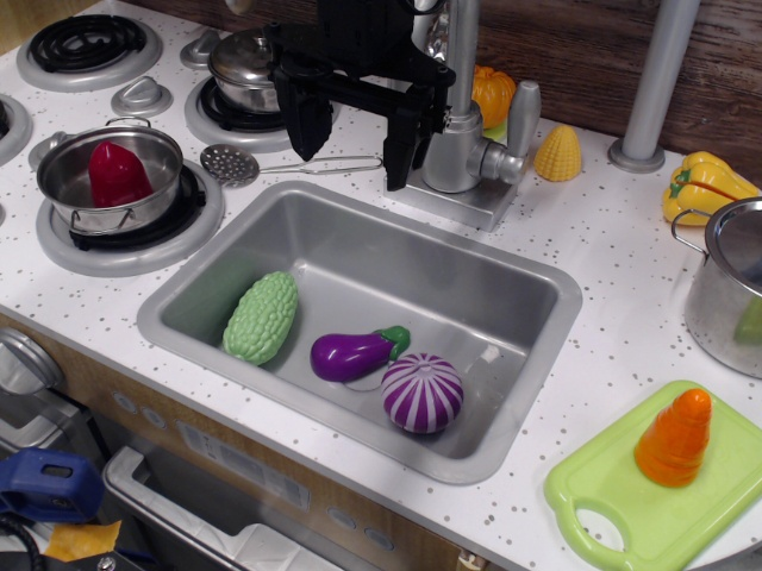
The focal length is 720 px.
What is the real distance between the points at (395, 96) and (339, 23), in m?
0.045
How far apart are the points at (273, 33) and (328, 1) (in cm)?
4.6
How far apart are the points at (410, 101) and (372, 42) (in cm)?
3.2
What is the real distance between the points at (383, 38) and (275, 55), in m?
0.064
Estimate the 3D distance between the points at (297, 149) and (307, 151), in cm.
0.6
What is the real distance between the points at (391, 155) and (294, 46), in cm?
7.0
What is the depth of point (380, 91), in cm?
35.4
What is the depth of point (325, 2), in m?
0.321
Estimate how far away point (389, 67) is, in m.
0.335
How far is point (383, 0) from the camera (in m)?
0.322
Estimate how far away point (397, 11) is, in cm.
33.7
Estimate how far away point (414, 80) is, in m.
0.329
